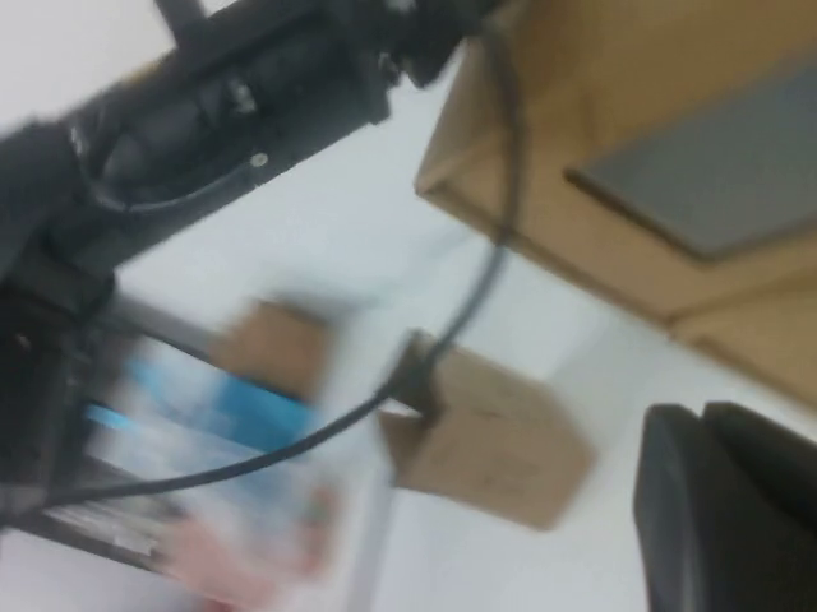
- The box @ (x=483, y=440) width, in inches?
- 6.5 inches
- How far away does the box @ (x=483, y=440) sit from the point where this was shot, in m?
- 0.585 meters
